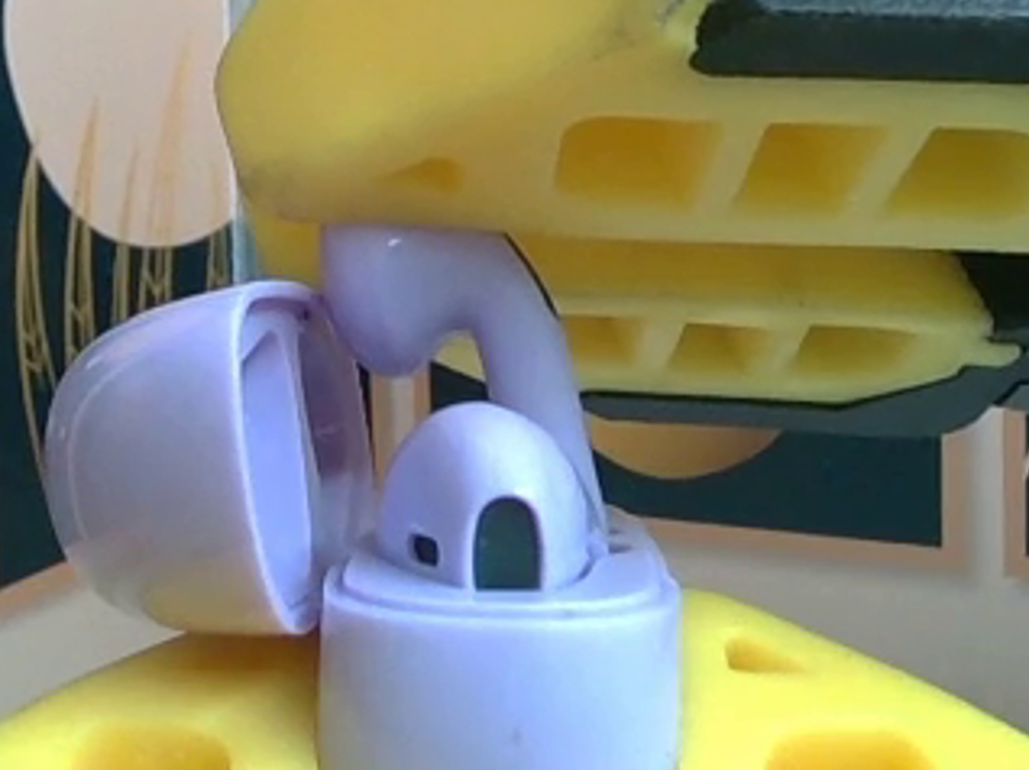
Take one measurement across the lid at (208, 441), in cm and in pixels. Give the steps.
Physical size ≈ 2.0 cm
Edge pixels: (208, 296), (208, 629)
Size in the image = 629 − 296 = 333 px
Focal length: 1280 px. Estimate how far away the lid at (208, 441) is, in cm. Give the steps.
Depth = focal length × physical size ÷ size in the image = 1280 × 2.0 ÷ 333 = 7.7 cm
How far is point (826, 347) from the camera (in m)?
0.115
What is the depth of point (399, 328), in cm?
9.3
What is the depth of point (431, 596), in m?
0.068
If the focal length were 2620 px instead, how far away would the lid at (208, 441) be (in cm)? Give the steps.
Depth = focal length × physical size ÷ size in the image = 2620 × 2.0 ÷ 333 = 15.7 cm
